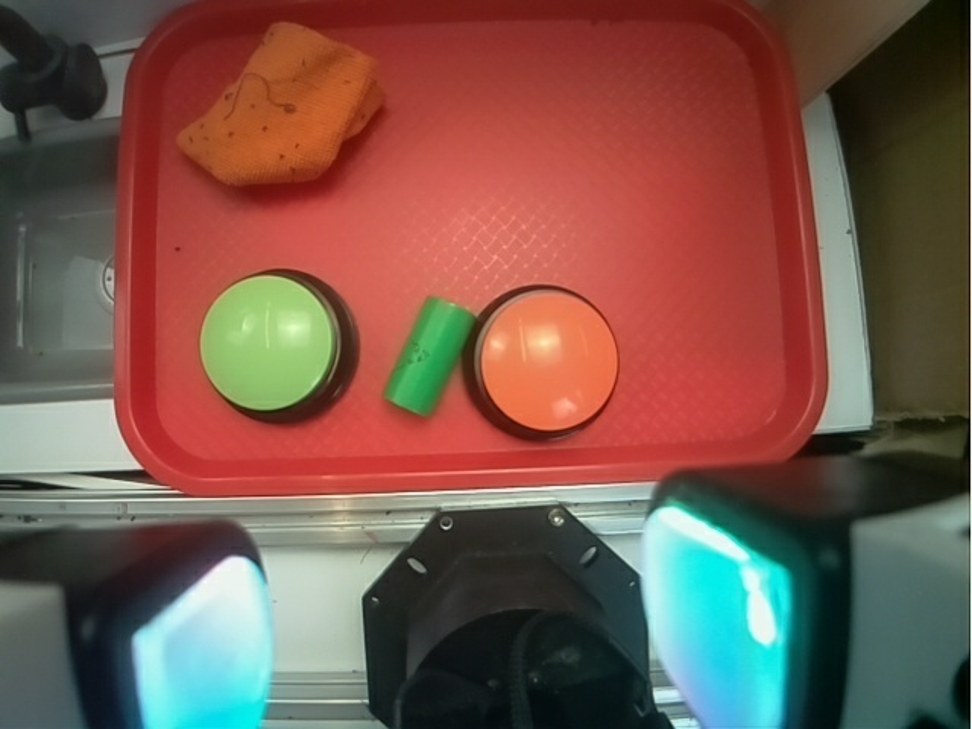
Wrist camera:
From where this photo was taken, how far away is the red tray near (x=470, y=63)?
29.9 cm

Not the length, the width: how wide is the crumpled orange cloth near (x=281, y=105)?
6.8 cm

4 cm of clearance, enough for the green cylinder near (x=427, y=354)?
yes

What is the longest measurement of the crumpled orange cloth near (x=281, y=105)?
10.0 cm

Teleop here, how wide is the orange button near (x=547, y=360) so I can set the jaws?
7.3 cm

